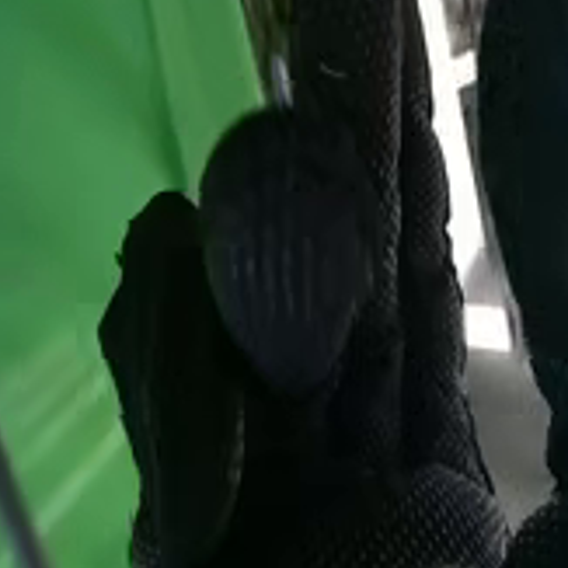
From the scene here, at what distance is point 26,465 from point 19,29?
0.61 m

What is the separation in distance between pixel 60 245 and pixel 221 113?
0.51 m

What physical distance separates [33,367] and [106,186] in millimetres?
315

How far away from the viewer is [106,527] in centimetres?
115.0

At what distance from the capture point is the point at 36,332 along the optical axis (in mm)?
1030

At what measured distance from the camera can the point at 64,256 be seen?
41.62 inches

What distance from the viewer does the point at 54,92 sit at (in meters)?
1.03

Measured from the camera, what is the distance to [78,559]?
1111mm

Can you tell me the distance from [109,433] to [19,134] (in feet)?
1.64

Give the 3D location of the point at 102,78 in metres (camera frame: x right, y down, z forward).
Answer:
(-0.499, -0.320, 1.090)

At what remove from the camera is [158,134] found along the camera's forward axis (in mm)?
1179

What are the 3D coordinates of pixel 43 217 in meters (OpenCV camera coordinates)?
(-0.613, -0.096, 1.027)

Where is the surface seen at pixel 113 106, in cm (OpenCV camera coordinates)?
(-47.7, -28.1, 110.8)

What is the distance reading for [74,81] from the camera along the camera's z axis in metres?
1.05

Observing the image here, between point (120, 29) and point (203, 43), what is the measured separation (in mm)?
246

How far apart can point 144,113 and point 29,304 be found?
1.348 feet

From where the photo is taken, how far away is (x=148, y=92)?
115.9 cm

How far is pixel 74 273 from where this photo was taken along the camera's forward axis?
1.07 metres
